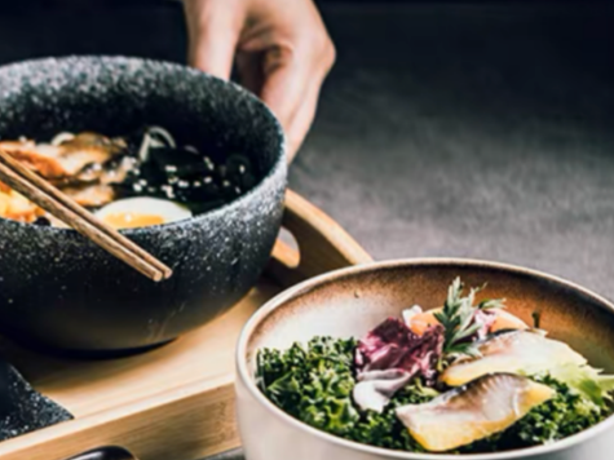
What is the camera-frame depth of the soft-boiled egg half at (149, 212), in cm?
121.9
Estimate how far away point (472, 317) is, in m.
1.069
